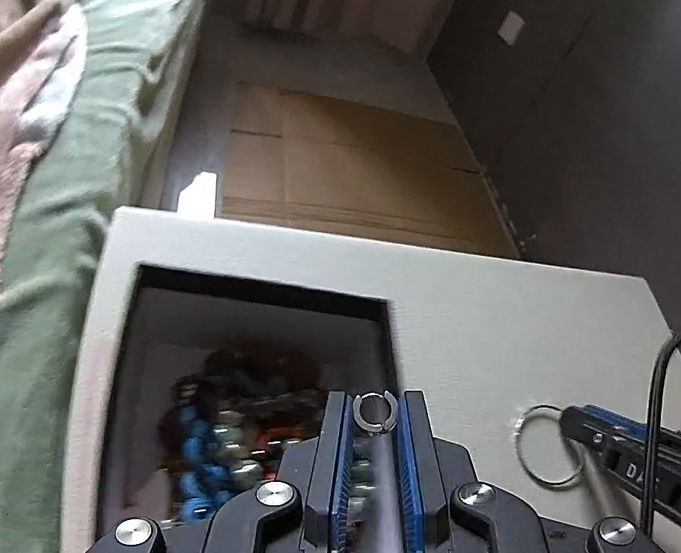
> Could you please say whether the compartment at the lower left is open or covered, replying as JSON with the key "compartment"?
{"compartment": "open"}
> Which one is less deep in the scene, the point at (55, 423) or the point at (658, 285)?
The point at (55, 423)
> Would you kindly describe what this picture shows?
A two-fingered gripper with a small ring-shaped object between its jaws is above a white surface with a compartment of colourful beaded items, with green bedding to the left and brown cardboard on the floor behind.
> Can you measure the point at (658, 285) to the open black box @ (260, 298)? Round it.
0.76m
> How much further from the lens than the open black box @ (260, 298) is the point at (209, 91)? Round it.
0.91m
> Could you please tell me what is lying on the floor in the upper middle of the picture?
It is a flattened sheet of brown cardboard.
